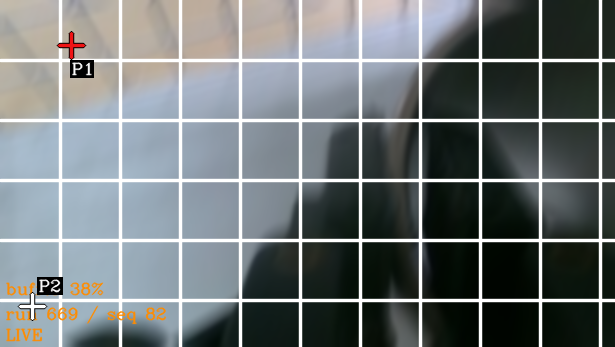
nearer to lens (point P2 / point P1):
point P2
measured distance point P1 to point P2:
129mm
